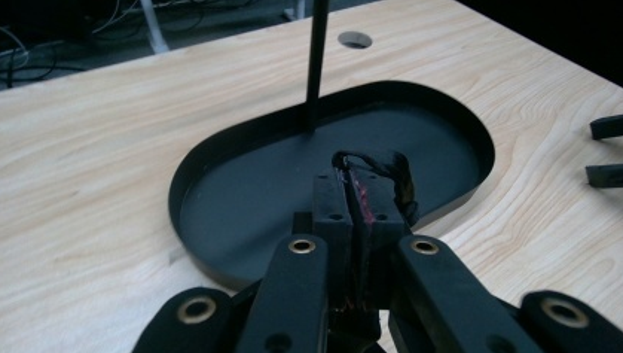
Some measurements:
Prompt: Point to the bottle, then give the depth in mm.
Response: bottle not found

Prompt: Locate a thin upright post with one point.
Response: (317, 66)

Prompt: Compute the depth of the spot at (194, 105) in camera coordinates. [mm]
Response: 348 mm

